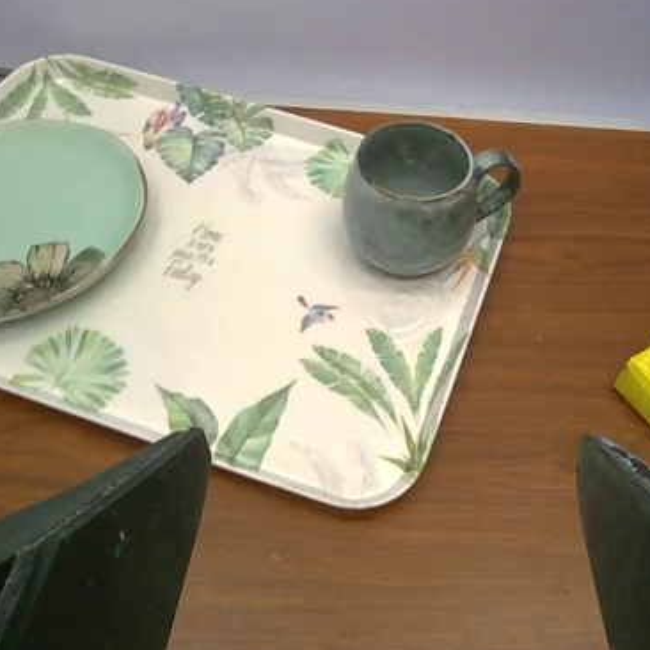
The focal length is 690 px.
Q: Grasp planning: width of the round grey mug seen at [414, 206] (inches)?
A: 3.7 inches
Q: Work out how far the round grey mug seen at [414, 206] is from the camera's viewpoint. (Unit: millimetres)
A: 447 millimetres
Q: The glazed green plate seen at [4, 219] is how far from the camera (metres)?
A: 0.506 metres
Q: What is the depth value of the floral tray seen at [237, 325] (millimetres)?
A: 482 millimetres
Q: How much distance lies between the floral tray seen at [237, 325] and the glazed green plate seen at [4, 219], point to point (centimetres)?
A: 19.7 centimetres
